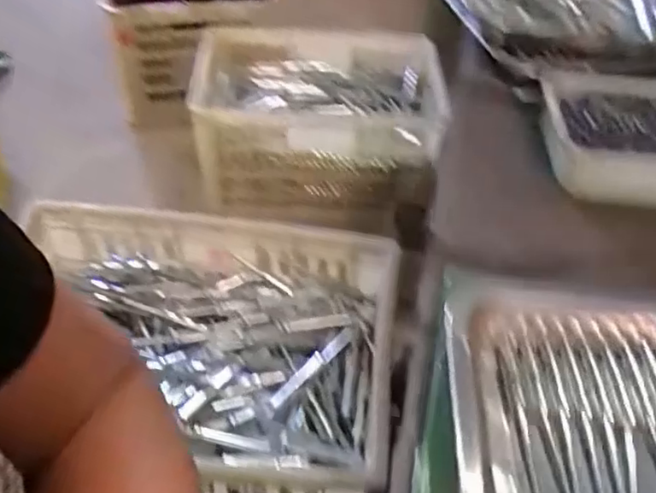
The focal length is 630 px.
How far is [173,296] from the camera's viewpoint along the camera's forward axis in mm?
877

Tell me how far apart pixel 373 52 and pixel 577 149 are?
2.936ft

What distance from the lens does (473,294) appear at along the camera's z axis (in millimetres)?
389

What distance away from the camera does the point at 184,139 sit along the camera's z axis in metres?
1.424

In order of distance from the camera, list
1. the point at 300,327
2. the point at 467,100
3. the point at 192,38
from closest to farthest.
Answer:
the point at 467,100, the point at 300,327, the point at 192,38

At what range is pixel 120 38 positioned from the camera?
1388mm

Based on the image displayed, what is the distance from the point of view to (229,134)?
3.868 feet

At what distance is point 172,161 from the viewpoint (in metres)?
1.462

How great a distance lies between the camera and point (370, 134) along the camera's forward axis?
1.199 m

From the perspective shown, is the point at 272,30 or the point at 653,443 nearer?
the point at 653,443

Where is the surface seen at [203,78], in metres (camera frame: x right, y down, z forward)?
(-0.243, -0.326, 1.264)

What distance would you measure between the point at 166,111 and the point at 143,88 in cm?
7.5

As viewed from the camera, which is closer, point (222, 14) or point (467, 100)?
point (467, 100)

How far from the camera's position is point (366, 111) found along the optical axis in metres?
1.280

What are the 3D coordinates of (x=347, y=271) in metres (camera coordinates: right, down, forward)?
(0.026, 0.035, 0.877)

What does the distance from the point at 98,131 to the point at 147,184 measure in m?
0.176

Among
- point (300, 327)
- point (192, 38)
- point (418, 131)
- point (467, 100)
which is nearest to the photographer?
point (467, 100)

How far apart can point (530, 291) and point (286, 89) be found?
1018 mm

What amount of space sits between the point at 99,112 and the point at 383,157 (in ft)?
2.404

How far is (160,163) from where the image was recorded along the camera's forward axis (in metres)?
1.480

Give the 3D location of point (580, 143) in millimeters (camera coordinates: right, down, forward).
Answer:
(198, -80, 502)

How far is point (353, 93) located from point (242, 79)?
0.233m
